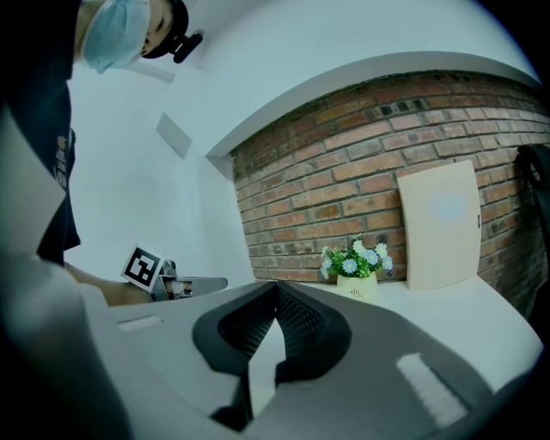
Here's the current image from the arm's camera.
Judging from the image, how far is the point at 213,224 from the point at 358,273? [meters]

0.563 meters

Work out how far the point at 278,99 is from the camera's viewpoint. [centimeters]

33.3 centimeters

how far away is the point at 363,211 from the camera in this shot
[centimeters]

36.2 centimeters

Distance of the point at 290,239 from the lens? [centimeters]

51.0 centimeters

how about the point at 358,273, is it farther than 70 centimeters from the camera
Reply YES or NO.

NO

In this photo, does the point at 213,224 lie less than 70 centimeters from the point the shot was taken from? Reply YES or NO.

YES

